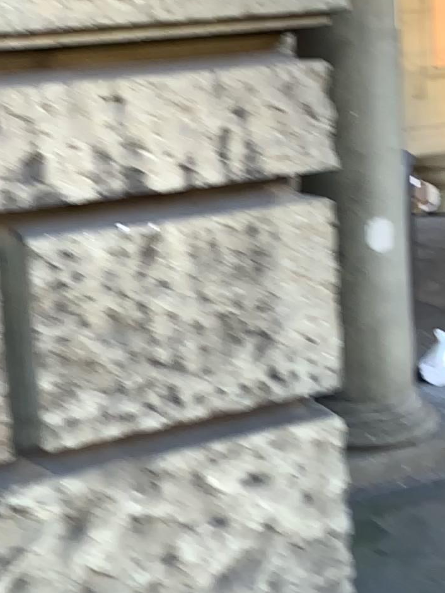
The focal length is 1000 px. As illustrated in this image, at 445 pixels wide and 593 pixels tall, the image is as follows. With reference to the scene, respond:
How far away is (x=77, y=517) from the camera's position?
214cm

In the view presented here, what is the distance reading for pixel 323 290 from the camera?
2312mm

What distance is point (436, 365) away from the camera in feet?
16.5

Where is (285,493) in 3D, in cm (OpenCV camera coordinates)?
(14, 44, 234)

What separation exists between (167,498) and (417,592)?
114 cm

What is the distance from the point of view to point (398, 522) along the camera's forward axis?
346 centimetres

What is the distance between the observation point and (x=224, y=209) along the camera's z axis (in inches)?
86.3

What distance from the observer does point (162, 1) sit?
1949 millimetres

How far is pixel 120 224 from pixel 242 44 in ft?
1.56

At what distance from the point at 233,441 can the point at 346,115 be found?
1596mm

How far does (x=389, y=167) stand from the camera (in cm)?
365

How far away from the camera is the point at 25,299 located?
1991 mm

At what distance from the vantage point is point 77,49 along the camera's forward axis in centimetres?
196

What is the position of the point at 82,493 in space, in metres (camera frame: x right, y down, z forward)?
(-0.29, 0.41, 2.14)

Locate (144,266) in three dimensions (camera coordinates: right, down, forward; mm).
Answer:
(-163, -62, 2080)
